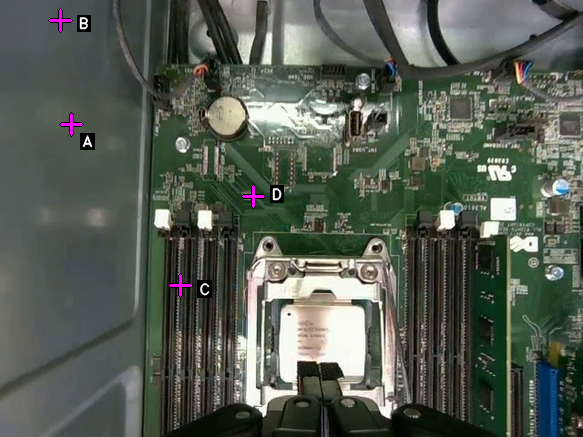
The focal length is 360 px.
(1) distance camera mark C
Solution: Approximately 184 mm.
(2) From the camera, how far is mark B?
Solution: Approximately 118 mm.
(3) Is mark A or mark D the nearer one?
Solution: Mark A.
